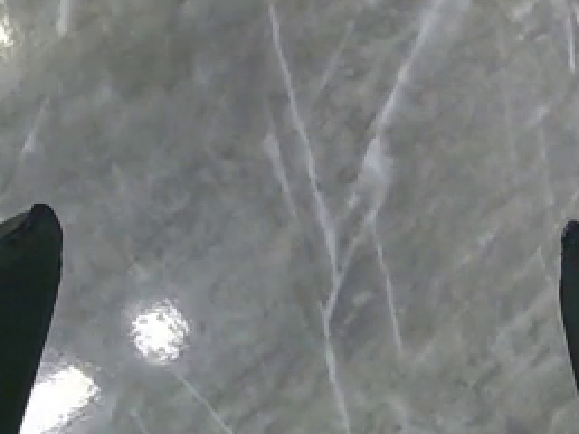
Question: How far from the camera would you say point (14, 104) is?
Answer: Maybe 31.2cm.

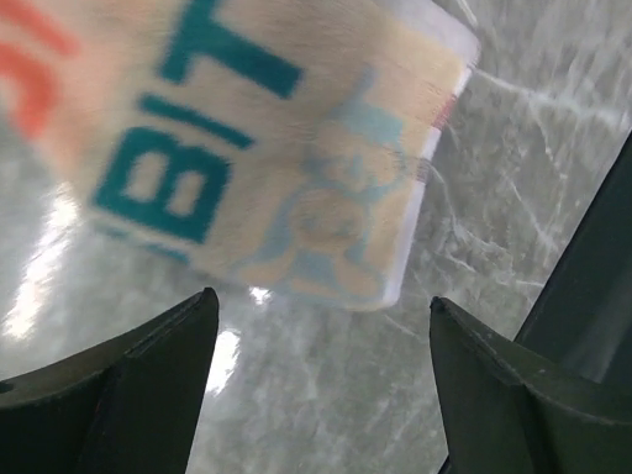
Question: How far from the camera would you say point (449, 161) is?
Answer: Maybe 21.7cm.

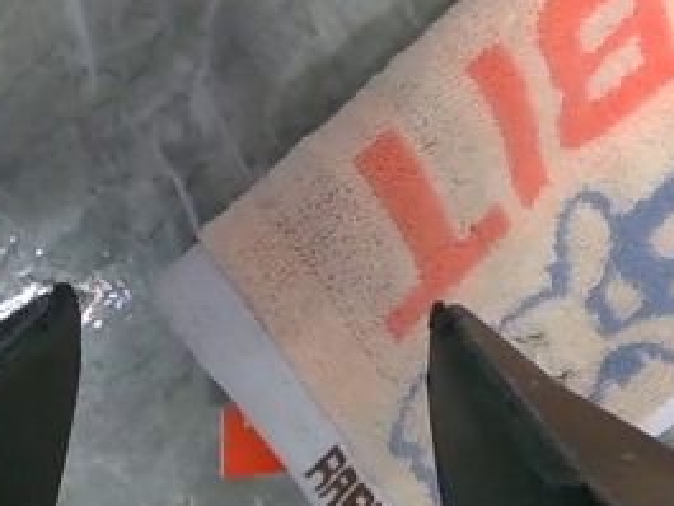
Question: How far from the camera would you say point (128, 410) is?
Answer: Maybe 22.3cm.

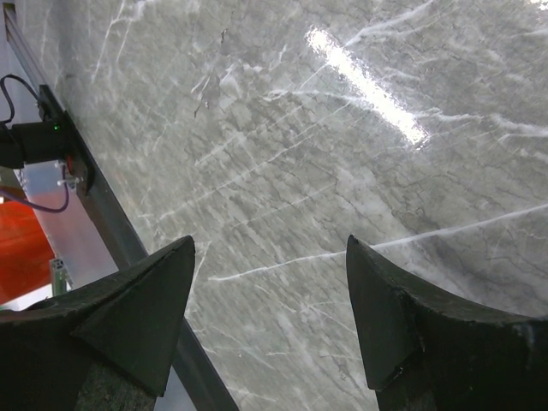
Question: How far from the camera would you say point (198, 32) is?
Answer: Maybe 25.3cm.

